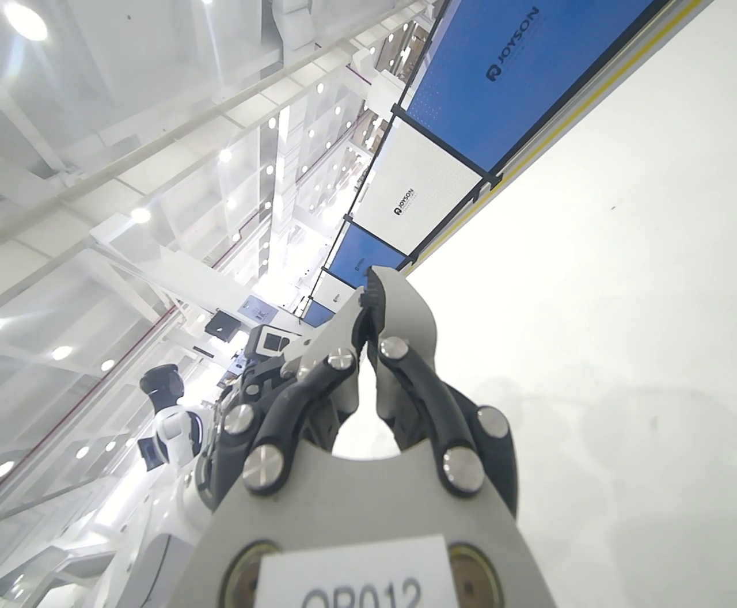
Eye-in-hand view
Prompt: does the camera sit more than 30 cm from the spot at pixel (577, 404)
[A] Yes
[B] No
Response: B

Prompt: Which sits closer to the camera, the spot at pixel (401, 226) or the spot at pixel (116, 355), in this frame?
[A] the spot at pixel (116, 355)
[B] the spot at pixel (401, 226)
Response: B

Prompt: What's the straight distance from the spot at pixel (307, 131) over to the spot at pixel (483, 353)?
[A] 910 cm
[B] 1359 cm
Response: A

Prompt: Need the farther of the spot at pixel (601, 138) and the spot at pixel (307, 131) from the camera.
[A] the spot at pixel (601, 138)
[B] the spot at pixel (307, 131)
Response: B

